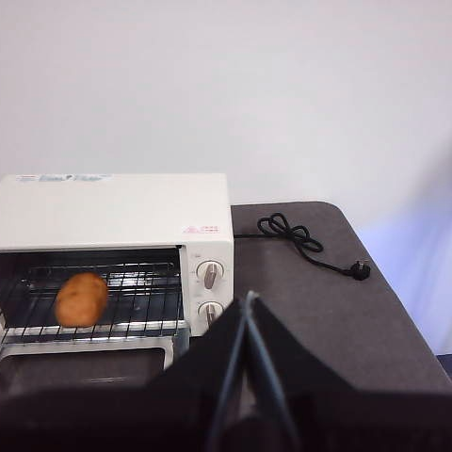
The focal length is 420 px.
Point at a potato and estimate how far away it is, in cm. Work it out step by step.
Position in the image: (82, 299)
Opposite edges: (81, 273), (81, 327)
Size in pixels = 327 - 273 = 54 px
True size ≈ 7.8 cm
Distance = focal length · true size / size in pixels = 420 · 7.8 / 54 = 60.7 cm
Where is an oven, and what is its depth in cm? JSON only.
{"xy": [101, 201], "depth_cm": 63.7}
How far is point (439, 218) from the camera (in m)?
1.191
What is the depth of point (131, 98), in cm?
87.9
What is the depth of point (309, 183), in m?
1.065
